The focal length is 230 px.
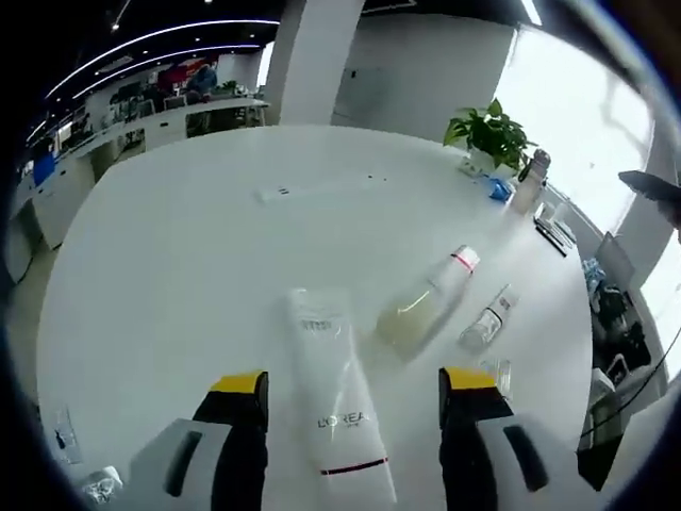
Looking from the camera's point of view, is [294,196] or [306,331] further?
[294,196]

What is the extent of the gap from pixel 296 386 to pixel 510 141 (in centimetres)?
97.7

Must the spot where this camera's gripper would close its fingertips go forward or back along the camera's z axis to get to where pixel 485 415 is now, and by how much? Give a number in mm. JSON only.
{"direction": "back", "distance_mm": 67}

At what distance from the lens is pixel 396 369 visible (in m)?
0.174

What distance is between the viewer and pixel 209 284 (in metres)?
0.191

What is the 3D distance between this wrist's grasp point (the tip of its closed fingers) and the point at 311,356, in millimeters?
53

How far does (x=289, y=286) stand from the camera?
0.698 feet

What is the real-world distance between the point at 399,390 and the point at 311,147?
59.5cm

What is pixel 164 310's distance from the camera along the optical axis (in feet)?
0.514

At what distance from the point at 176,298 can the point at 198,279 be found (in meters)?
0.032

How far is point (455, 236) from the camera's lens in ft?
1.167

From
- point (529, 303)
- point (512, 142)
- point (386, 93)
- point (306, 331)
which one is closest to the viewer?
point (306, 331)

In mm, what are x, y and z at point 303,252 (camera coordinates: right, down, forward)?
(-53, -20, 250)

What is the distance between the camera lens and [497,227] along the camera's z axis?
0.450 meters

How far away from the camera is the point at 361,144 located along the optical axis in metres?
0.675

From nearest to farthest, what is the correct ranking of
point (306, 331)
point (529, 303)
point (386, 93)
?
point (306, 331), point (529, 303), point (386, 93)

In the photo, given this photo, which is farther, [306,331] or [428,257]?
[428,257]

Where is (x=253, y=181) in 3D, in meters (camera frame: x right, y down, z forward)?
(-0.172, -0.157, 0.350)

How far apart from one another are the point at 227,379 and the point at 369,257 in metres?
0.209

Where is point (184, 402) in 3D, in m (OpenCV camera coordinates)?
(-0.124, 0.099, 0.111)

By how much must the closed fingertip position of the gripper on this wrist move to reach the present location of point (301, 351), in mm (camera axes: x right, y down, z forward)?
(-36, 14, 43)

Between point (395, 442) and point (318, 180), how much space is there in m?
0.405

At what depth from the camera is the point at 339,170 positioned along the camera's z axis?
1.467 feet

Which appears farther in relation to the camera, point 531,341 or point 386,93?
point 386,93

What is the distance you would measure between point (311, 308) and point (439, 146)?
54.29 inches

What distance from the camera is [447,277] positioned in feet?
0.742

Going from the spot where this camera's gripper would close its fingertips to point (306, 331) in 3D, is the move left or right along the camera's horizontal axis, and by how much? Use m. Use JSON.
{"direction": "left", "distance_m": 0.034}
